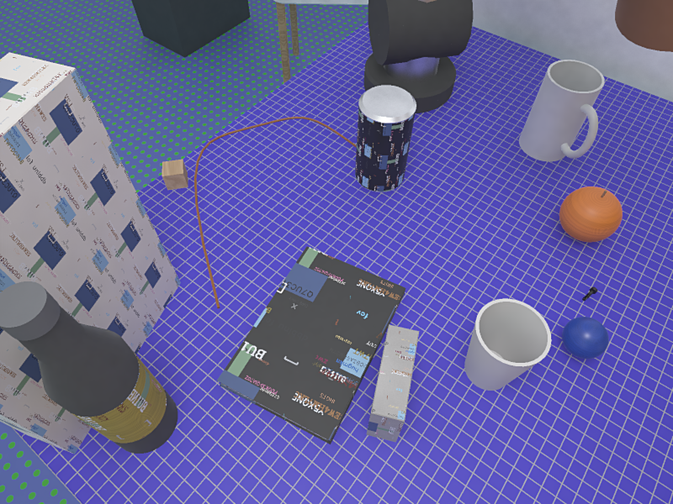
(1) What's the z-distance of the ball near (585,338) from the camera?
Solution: It's roughly 476 mm from the lens.
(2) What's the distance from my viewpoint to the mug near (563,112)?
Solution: Estimated at 605 mm.
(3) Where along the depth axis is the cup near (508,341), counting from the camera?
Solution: The depth is 482 mm.
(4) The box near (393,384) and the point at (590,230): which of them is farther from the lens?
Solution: The point at (590,230) is further.
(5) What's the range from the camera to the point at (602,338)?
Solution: Approximately 475 mm.
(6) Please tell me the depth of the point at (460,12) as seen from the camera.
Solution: Roughly 633 mm from the viewpoint.
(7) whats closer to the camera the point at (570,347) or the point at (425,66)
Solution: The point at (570,347) is the nearer one.
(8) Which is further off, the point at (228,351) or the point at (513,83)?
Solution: the point at (513,83)
